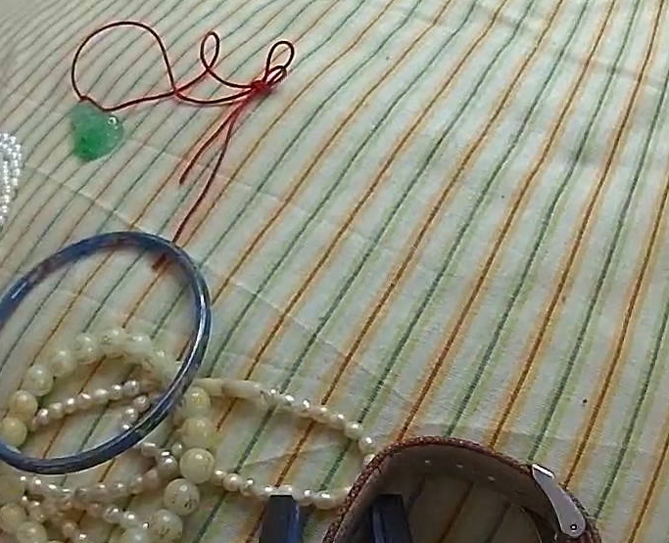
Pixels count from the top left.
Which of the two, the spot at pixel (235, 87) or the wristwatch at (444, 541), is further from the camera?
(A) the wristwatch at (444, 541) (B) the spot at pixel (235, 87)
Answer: B
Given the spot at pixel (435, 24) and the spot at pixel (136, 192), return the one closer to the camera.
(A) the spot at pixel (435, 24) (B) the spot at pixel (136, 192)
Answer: B
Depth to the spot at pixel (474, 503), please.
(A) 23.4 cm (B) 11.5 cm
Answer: B
